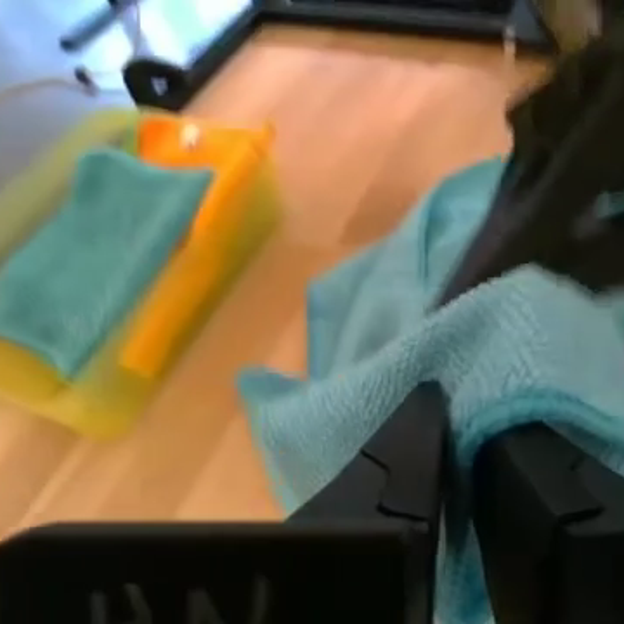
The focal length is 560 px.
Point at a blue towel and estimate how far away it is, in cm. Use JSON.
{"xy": [65, 288], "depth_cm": 38.8}
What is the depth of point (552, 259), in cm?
13.5
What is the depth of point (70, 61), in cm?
254.4
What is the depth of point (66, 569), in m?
0.03
